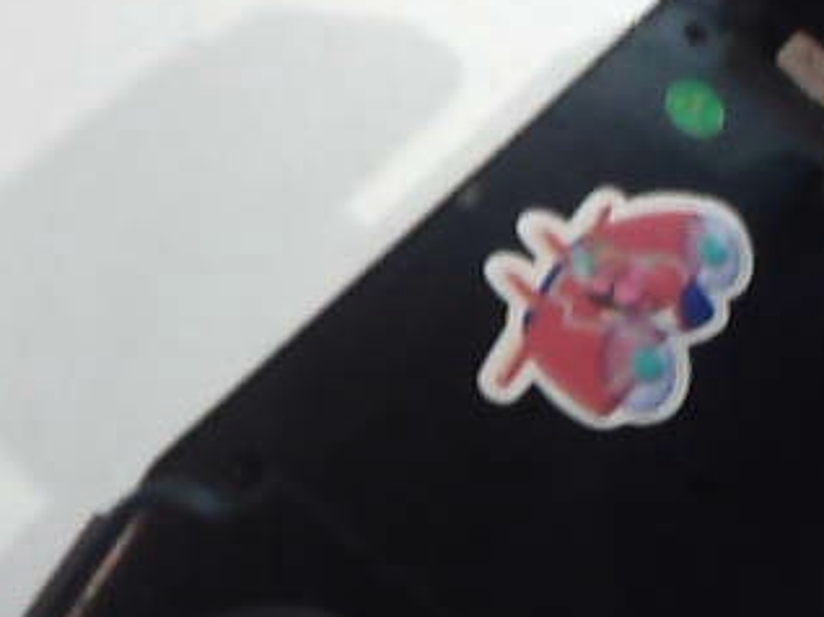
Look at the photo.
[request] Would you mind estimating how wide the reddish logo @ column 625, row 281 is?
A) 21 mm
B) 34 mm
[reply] B
